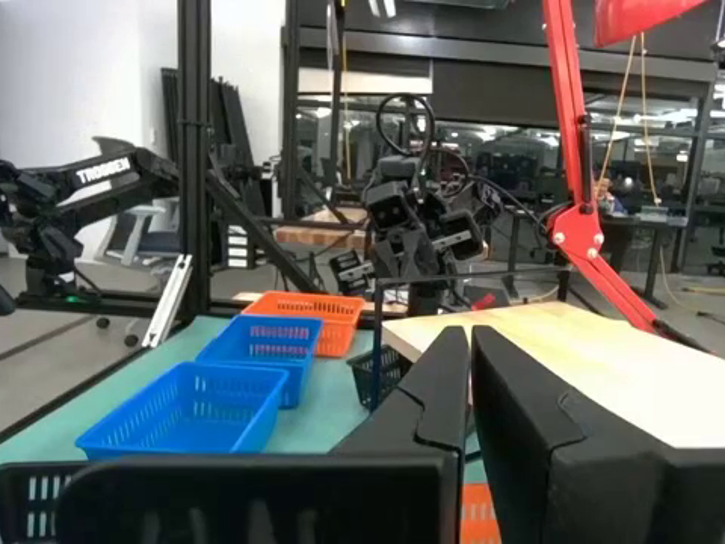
**From the wrist camera view, is the black basket at (3, 511) on the gripper's left side? True or false?**
true

**30 centimeters forward along the gripper axis — would that still leave it short of the black basket at (3, 511)? True or false?**
false

**In the gripper frame, how far must I translate up or down so I'm aligned with the black basket at (3, 511)?**
19.0 centimeters down

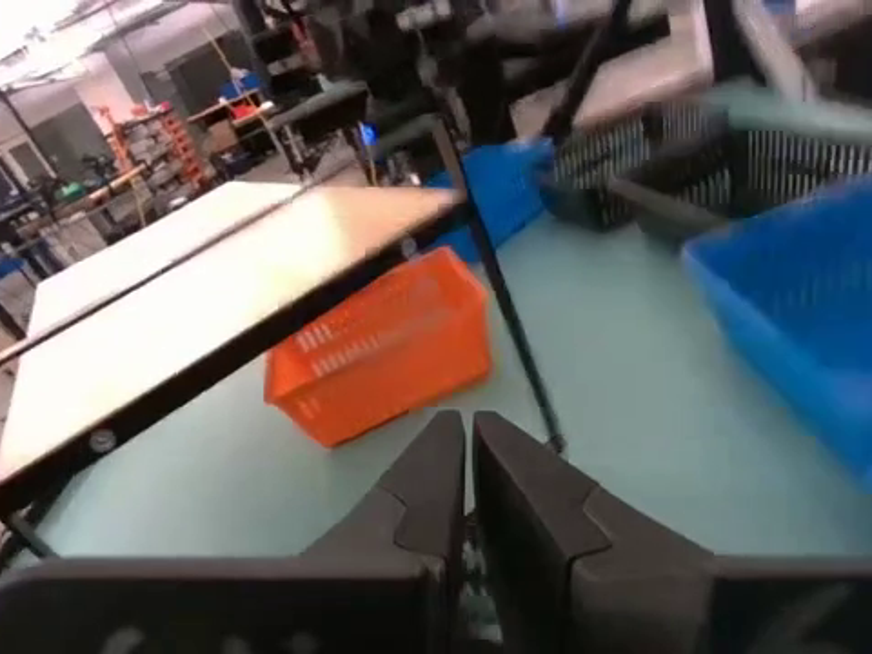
**From the wrist camera view, is the orange basket at (395, 347) on the gripper's left side? True or false?**
true

**40 centimeters forward along the gripper axis — would that still leave it short of the blue basket at (847, 278)? True or false?**
false

